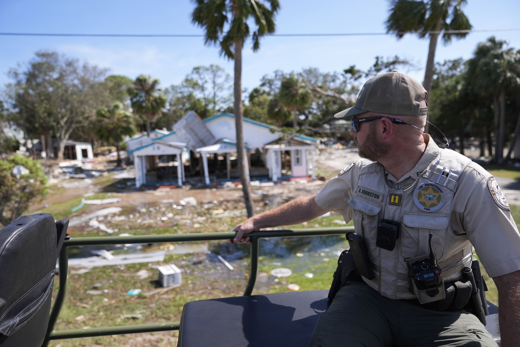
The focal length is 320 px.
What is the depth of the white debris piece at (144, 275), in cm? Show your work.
Edge pixels: (135, 274), (151, 274)
True size ≈ 35.9 cm
Apparent size = 151 − 135 = 16 px
Distance = focal length × true size / apparent size = 320 × 35.9 / 16 = 718.0 cm
